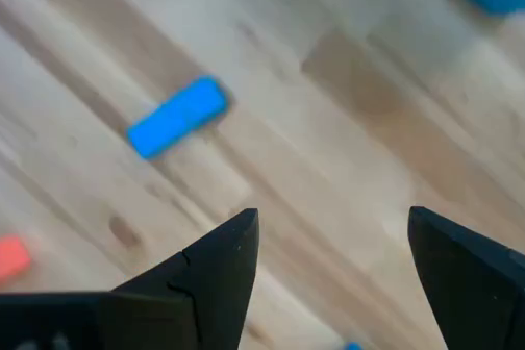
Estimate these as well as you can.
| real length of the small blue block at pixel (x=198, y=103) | 79 millimeters |
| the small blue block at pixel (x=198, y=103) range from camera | 239 millimeters |
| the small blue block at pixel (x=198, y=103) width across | 27 millimeters |
